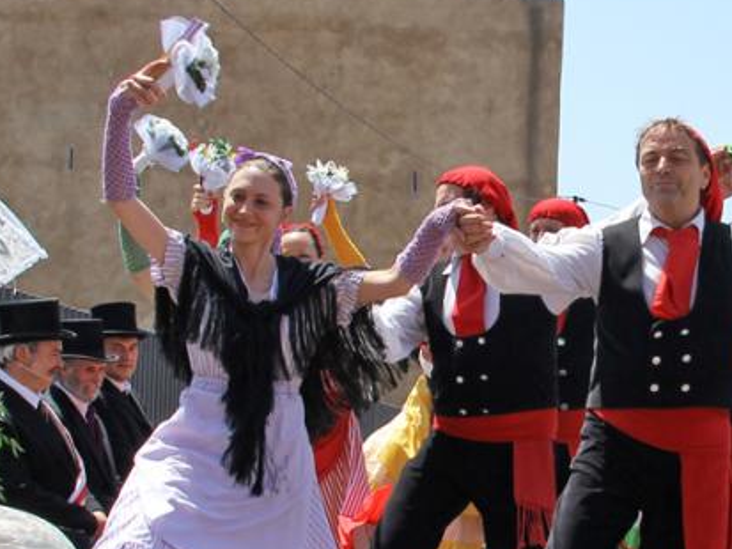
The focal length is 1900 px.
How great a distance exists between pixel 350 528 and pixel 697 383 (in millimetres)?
3298

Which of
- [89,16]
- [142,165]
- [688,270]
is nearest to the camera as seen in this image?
[688,270]

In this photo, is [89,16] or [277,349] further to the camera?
[89,16]

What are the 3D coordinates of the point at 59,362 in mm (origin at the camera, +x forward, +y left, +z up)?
(7888, 1285, -368)

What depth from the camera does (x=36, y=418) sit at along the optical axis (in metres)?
7.46

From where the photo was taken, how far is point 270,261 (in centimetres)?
588

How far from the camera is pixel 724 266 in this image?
5.66 meters

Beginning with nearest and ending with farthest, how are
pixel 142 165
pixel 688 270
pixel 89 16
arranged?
1. pixel 688 270
2. pixel 142 165
3. pixel 89 16

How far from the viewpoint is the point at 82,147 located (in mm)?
27758

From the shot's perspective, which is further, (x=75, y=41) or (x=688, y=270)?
(x=75, y=41)

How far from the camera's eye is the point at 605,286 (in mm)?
5703

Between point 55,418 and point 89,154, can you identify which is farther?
point 89,154

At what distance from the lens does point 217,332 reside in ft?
18.7

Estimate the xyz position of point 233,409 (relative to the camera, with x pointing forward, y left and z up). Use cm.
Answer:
(565, 40, -41)

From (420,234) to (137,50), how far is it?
73.3ft

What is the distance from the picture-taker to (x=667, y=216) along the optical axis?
571 cm

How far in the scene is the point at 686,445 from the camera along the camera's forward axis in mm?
5557

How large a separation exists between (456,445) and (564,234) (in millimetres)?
1244

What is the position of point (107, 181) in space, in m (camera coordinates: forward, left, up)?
(5.74, 0.79, 0.28)

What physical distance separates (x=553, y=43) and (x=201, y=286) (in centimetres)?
2261

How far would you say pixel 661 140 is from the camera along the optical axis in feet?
18.8

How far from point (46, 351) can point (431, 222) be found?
2393 mm

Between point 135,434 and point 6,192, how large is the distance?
19.1 meters
